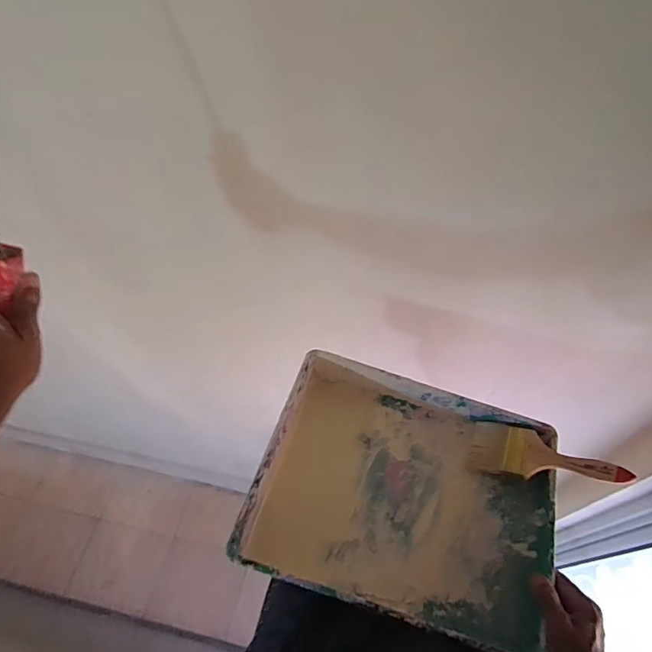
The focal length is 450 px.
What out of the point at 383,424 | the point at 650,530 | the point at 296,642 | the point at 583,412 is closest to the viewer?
the point at 296,642

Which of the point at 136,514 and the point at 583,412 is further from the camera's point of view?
the point at 136,514

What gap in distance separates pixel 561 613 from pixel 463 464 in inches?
7.36

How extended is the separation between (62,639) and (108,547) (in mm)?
357

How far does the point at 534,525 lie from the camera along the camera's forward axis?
1.742ft

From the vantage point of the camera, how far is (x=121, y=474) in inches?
85.53

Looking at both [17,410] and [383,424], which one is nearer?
[383,424]

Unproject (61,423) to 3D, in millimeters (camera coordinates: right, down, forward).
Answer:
(-1184, 441, 2082)

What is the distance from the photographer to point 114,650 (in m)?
1.776

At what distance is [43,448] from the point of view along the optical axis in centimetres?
212.1

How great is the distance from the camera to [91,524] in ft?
6.781

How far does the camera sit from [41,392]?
1.935 metres

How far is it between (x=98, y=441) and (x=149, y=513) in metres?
0.413

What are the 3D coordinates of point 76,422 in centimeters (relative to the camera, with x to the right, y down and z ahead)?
(-112.2, 44.0, 209.1)

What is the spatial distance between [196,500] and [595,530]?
67.16 inches

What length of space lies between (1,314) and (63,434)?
6.495 ft

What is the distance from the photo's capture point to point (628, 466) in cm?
99.6

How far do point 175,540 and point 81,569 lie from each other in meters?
0.386

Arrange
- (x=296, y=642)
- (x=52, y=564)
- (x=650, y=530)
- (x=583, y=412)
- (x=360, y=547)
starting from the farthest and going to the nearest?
(x=52, y=564), (x=650, y=530), (x=583, y=412), (x=360, y=547), (x=296, y=642)

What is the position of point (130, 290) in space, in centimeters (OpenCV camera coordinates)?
(-47.6, -8.5, 113.1)

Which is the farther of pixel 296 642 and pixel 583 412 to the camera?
pixel 583 412

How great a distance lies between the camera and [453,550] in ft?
1.714

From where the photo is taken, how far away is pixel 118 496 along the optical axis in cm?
213.6
